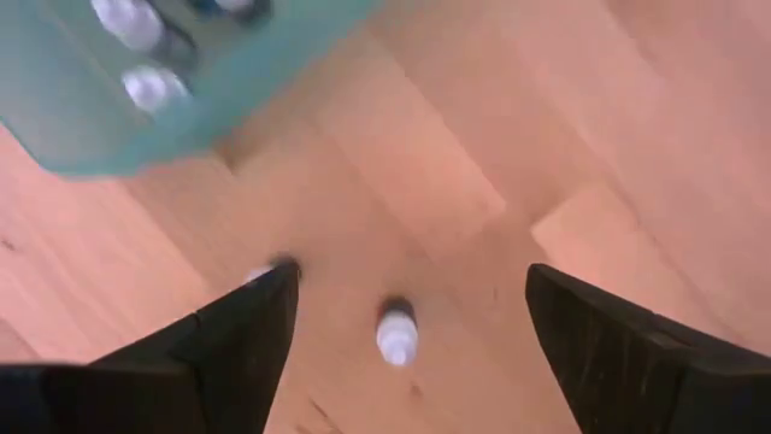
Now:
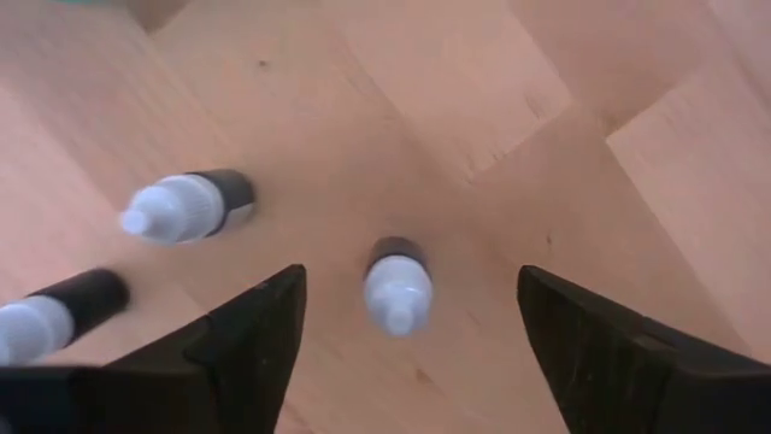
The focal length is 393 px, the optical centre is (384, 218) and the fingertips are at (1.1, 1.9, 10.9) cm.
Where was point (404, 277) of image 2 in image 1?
[401, 328]
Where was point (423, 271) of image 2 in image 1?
[412, 323]
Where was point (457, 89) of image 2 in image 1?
[430, 197]
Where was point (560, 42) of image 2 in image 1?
[495, 167]
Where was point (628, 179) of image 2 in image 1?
[546, 254]
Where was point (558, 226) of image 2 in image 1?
[502, 284]
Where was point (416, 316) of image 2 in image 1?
[408, 351]
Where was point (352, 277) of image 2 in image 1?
[365, 322]
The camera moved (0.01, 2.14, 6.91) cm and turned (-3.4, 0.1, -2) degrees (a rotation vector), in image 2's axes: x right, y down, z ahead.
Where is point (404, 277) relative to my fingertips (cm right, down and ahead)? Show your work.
Match in image 1: (401, 328)
Lens distortion: small
Corrected for the turn = (401, 328) rotated by (3.4, -0.1, 2) degrees = (397, 304)
Parallax in y = 304 − 277 = 27 px
Pixels from centre = 304 − 218 = 86 px
Depth = (focal length × move down − pixels from centre × move ahead) ÷ parallax = (393 × 2.14 − 86 × 6.91) ÷ 27 = (841.02 − 594.26) ÷ 27 = 246.76 ÷ 27 = 9.1 cm
Right of the camera = (x − centre x) × depth ÷ focal length = (404 − 384) × 9.1 ÷ 393 = 0.5 cm
Down from the camera = (y − centre y) × depth ÷ focal length = (277 − 218) × 9.1 ÷ 393 = 1.4 cm
Offset = (right, down, depth) − fingertips = (0.5, 1.4, 9.1) − (1.1, 1.9, 10.9) = (-0.6, -0.5, -1.8) cm
Between the fingers? maybe
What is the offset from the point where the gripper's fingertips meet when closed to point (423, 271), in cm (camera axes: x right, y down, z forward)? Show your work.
Match in image 1: (412, 323)
Lens distortion: small
Corrected for the turn = (412, 323) rotated by (3.4, -0.1, 2) degrees = (408, 299)
Parallax in y = 299 − 271 = 28 px
Pixels from centre = 299 − 218 = 81 px
Depth = (focal length × move down − pixels from centre × move ahead) ÷ parallax = (393 × 2.14 − 81 × 6.91) ÷ 28 = (841.02 − 559.71) ÷ 28 = 281.31 ÷ 28 = 10.0 cm
Right of the camera = (x − centre x) × depth ÷ focal length = (423 − 384) × 10.0 ÷ 393 = 1.0 cm
Down from the camera = (y − centre y) × depth ÷ focal length = (271 − 218) × 10.0 ÷ 393 = 1.3 cm
Offset = (right, down, depth) − fingertips = (1.0, 1.3, 10.0) − (1.1, 1.9, 10.9) = (-0.1, -0.6, -0.9) cm
Between the fingers? yes
